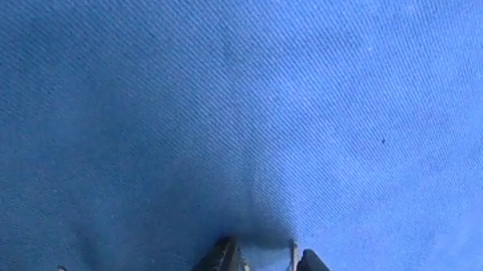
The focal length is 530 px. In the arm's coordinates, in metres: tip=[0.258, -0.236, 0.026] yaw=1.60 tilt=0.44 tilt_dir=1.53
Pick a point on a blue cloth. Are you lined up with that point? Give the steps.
Blue cloth: pixel (423, 71)
Going straight down, the gripper lands at: (261, 247)
Offset right in the image: about 0.043 m
Offset up in the image: about 0.048 m
Image right, in the arm's axes = (cos(yaw), sin(yaw)) = (cos(1.60), sin(1.60)) = (-0.029, 1.000)
Image up, in the arm's axes = (-sin(yaw), cos(yaw)) = (-1.000, -0.029)
Move = offset right * image right + offset up * image up = 0.043 * (-0.029, 1.000) + 0.048 * (-1.000, -0.029) = (-0.049, 0.042) m
New position = tip + move = (0.258, -0.236) + (-0.049, 0.042) = (0.209, -0.194) m
Length of the move = sqrt((-0.049)^2 + 0.042^2) = 0.065 m
Lined up (within 0.02 m)? 0.065 >= 0.02, so no
